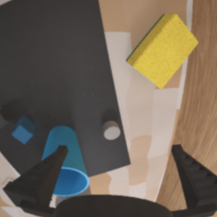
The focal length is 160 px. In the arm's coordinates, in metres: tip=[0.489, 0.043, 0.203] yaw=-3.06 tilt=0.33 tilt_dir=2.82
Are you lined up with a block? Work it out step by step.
Block: pixel (23, 130)
Where the gripper would land: (97, 90)
Error right in the image ≈ -0.131 m
Error up in the image ≈ -0.031 m
Image right, in the arm's axes = (cos(yaw), sin(yaw)) = (cos(-3.06), sin(-3.06)) = (-0.997, -0.082)
Image up, in the arm's axes = (-sin(yaw), cos(yaw)) = (0.082, -0.997)
Move = error right × image right + error up × image up = -0.131 × (-0.997, -0.082) + (-0.031) × (0.082, -0.997) = (0.128, 0.042) m
New position = tip + move = (0.489, 0.043) + (0.128, 0.042) = (0.617, 0.085) m
Length of the move = √(0.128² + 0.042²) = 0.135 m
Lined up (within 0.02 m)? 0.135 ≥ 0.02, so no
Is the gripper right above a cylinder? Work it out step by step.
Cylinder: pixel (110, 130)
Where the gripper would land: (97, 90)
Error right in the image ≈ 0.013 m
Error up in the image ≈ -0.070 m
Image right, in the arm's axes = (cos(yaw), sin(yaw)) = (cos(-3.06), sin(-3.06)) = (-0.997, -0.082)
Image up, in the arm's axes = (-sin(yaw), cos(yaw)) = (0.082, -0.997)
Move = error right × image right + error up × image up = 0.013 × (-0.997, -0.082) + (-0.070) × (0.082, -0.997) = (-0.019, 0.069) m
New position = tip + move = (0.489, 0.043) + (-0.019, 0.069) = (0.470, 0.112) m
Length of the move = √((-0.019)² + 0.069²) = 0.072 m
Lined up (within 0.02 m)? 0.072 ≥ 0.02, so no
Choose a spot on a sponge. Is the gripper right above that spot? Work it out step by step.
Sponge: pixel (163, 49)
Where the gripper would land: (97, 90)
Error right in the image ≈ 0.098 m
Error up in the image ≈ 0.066 m
Image right, in the arm's axes = (cos(yaw), sin(yaw)) = (cos(-3.06), sin(-3.06)) = (-0.997, -0.082)
Image up, in the arm's axes = (-sin(yaw), cos(yaw)) = (0.082, -0.997)
Move = error right × image right + error up × image up = 0.098 × (-0.997, -0.082) + 0.066 × (0.082, -0.997) = (-0.092, -0.074) m
New position = tip + move = (0.489, 0.043) + (-0.092, -0.074) = (0.397, -0.031) m
Length of the move = √((-0.092)² + (-0.074)²) = 0.118 m
Lined up (within 0.02 m)? 0.118 ≥ 0.02, so no
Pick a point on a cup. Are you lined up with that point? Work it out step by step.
Cup: pixel (72, 161)
Where the gripper would land: (97, 90)
Error right in the image ≈ -0.055 m
Error up in the image ≈ -0.054 m
Image right, in the arm's axes = (cos(yaw), sin(yaw)) = (cos(-3.06), sin(-3.06)) = (-0.997, -0.082)
Image up, in the arm's axes = (-sin(yaw), cos(yaw)) = (0.082, -0.997)
Move = error right × image right + error up × image up = -0.055 × (-0.997, -0.082) + (-0.054) × (0.082, -0.997) = (0.050, 0.058) m
New position = tip + move = (0.489, 0.043) + (0.050, 0.058) = (0.539, 0.101) m
Length of the move = √(0.050² + 0.058²) = 0.077 m
Lined up (within 0.02 m)? 0.077 ≥ 0.02, so no
